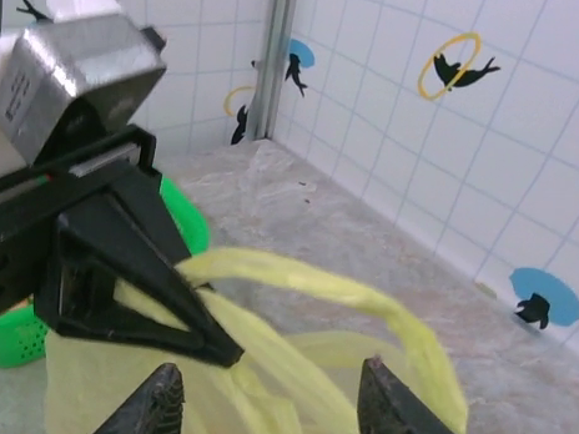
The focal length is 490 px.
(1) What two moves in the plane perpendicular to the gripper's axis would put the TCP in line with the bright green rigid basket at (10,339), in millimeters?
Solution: left 216 mm and down 206 mm
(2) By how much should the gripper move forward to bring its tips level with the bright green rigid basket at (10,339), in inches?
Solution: about 9.7 in
